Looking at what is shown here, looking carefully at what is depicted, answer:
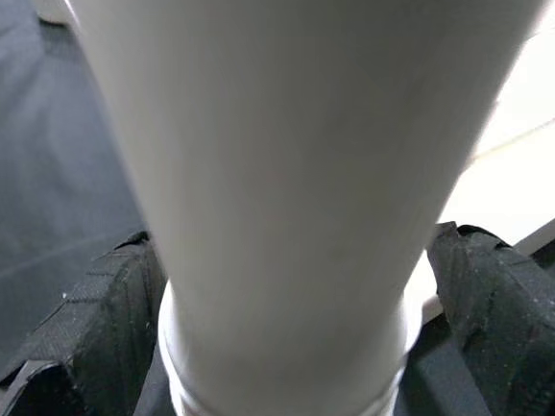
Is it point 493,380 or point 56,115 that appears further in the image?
point 56,115

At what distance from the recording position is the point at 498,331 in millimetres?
71

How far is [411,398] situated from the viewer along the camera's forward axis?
0.11 meters

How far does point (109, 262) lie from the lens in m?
0.08

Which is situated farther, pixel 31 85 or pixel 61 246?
pixel 31 85

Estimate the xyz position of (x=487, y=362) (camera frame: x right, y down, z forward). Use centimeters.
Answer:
(4.0, 2.9, 7.5)

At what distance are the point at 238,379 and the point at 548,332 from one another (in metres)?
0.05

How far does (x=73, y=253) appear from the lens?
0.480 feet

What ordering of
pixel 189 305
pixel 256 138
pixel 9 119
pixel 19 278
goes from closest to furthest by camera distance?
pixel 256 138
pixel 189 305
pixel 19 278
pixel 9 119

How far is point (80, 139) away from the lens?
188mm

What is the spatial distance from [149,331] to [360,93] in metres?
0.07

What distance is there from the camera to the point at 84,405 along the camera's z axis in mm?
61

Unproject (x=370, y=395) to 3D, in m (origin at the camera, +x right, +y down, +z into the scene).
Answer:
(0.019, 0.039, 0.083)

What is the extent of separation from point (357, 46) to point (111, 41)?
2.9 centimetres

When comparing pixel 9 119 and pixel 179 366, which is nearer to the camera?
pixel 179 366

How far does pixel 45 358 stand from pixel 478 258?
7.8 cm

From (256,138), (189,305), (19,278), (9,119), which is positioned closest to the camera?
(256,138)

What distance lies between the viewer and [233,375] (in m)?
0.07

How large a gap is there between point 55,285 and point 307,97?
0.444 ft

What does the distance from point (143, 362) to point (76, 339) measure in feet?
0.07

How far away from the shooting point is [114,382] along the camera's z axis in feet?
0.22

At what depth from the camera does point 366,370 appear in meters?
0.08

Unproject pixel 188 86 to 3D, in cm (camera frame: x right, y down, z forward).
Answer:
(-1.0, -1.3, 4.1)
